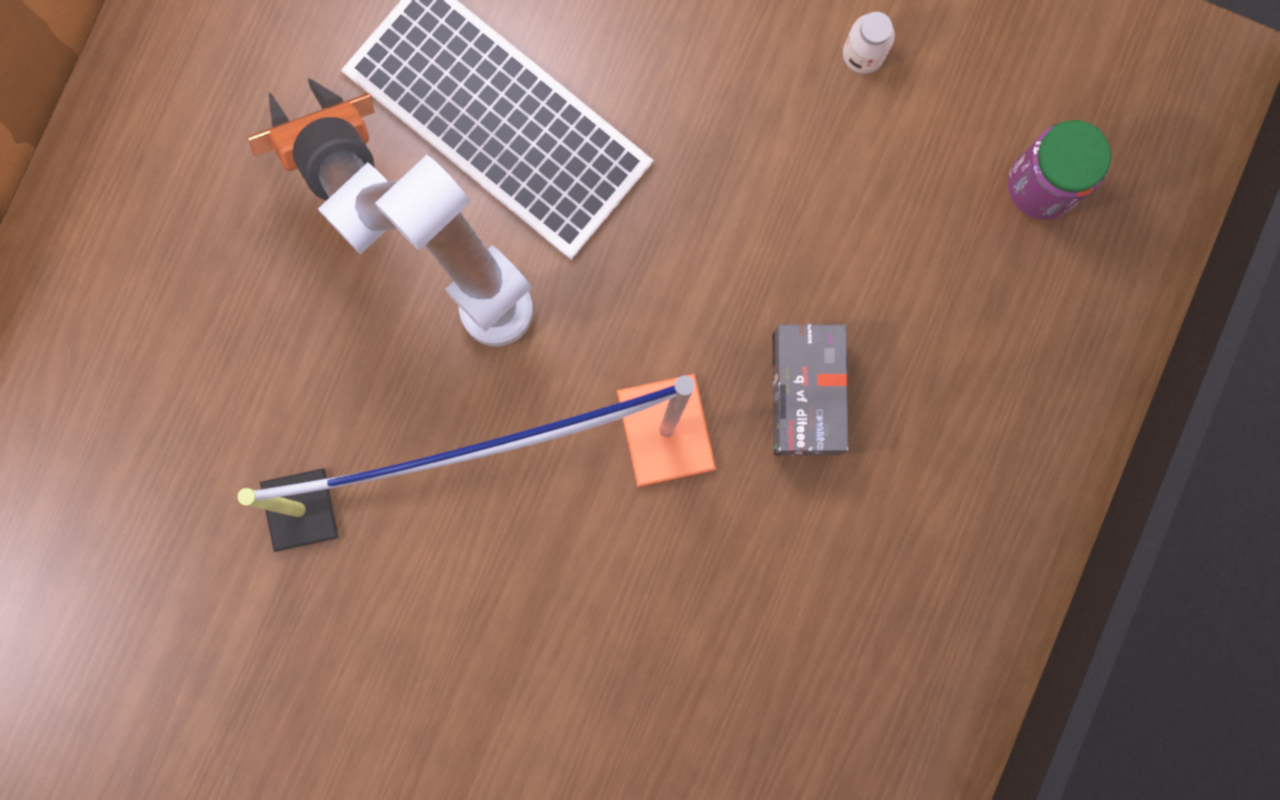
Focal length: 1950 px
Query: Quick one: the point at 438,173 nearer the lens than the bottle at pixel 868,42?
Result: Yes
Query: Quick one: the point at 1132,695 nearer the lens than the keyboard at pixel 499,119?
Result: No
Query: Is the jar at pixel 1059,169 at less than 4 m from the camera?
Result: Yes
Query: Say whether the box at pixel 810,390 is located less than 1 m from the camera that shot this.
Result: No
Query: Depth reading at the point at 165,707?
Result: 1.91 m
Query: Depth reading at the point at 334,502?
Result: 1.94 m
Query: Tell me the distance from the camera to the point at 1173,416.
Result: 1.85 m
